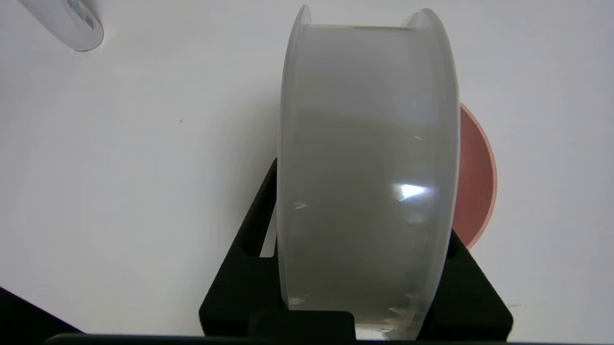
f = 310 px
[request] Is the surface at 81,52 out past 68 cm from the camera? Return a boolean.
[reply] false
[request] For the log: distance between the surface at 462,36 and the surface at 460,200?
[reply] about 20.7 cm
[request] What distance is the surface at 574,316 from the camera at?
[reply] about 25.6 cm
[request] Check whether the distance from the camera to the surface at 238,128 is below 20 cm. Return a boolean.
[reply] false
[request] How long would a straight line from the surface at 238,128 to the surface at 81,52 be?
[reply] about 20.2 cm
